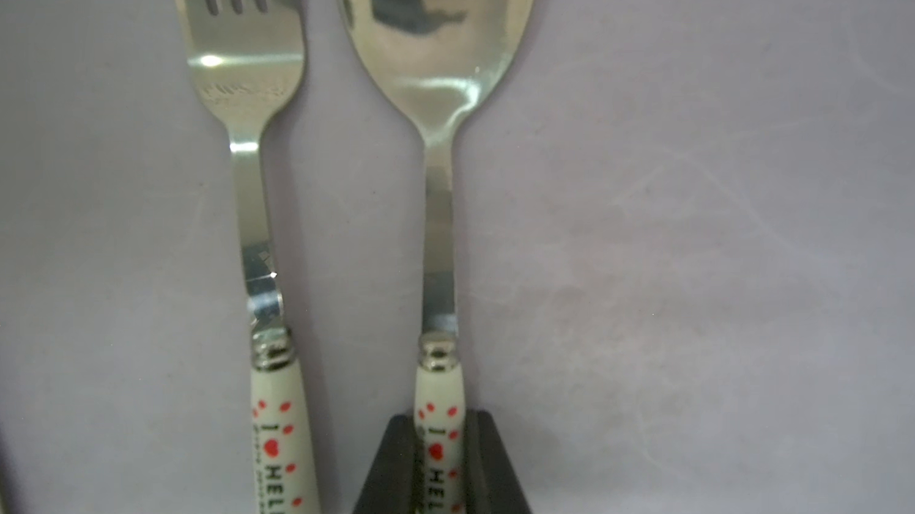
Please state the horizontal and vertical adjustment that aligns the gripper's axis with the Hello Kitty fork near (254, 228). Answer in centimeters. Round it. left: 4 cm, up: 4 cm
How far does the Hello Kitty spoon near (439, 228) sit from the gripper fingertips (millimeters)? 47 mm
